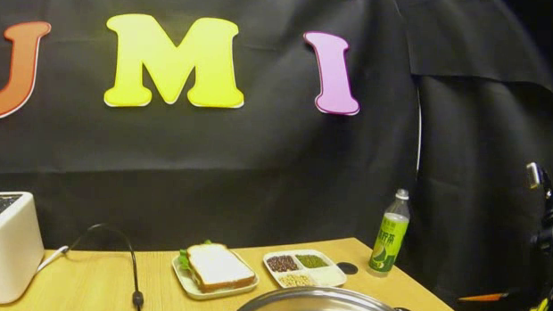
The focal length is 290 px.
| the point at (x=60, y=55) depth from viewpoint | 20 inches |
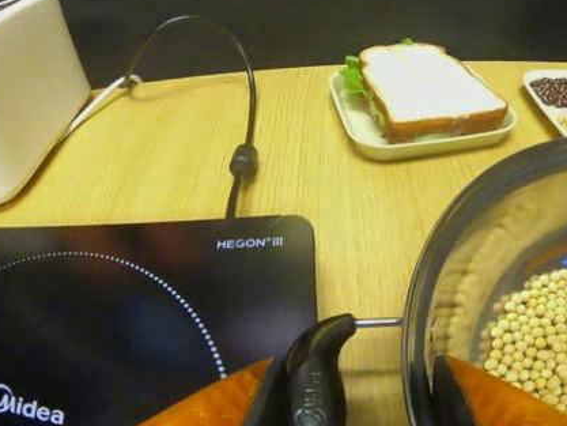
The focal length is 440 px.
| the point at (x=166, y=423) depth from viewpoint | 4 inches |
